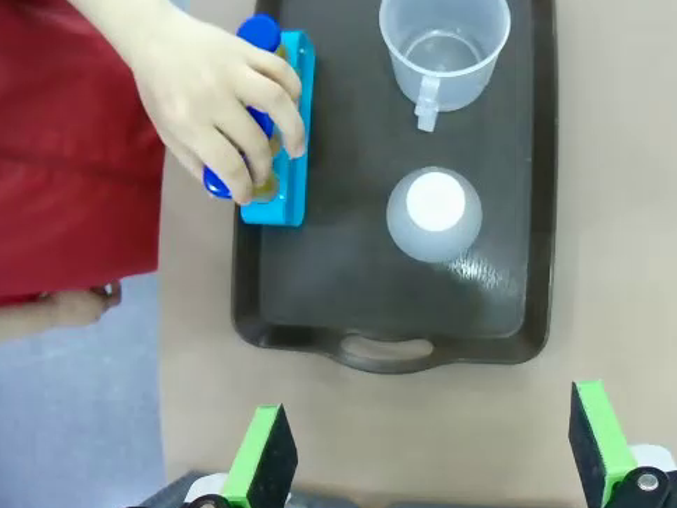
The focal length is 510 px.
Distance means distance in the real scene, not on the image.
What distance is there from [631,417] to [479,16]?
0.402 meters

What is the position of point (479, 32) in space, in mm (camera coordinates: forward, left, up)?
(406, -120, 195)

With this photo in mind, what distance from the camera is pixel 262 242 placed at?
0.483m

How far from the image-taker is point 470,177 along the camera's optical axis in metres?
0.447

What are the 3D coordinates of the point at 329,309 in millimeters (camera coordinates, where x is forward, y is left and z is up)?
(472, 9, -52)

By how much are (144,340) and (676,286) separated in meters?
1.471

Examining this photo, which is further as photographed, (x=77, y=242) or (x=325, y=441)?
(x=77, y=242)

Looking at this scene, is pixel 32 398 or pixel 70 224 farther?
pixel 32 398

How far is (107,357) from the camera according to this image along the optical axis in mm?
1548

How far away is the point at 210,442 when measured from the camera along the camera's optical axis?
0.502 m

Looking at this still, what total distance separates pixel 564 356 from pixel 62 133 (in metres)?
0.535

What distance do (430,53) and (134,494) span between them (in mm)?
1705

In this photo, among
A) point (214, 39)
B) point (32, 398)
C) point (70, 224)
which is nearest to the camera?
point (214, 39)

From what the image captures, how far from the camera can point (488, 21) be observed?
37.0 cm

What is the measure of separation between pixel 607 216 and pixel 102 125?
0.523 m

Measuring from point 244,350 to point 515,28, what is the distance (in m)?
0.412

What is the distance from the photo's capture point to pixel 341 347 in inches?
17.82

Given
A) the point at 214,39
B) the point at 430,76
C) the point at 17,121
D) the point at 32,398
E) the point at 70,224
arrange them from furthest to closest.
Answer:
the point at 32,398
the point at 70,224
the point at 17,121
the point at 430,76
the point at 214,39

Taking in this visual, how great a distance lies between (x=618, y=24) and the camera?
0.422m

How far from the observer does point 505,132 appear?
441mm

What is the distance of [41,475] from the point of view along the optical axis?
163.4cm

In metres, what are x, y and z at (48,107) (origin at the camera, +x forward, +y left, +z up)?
(0.428, 0.286, 0.143)
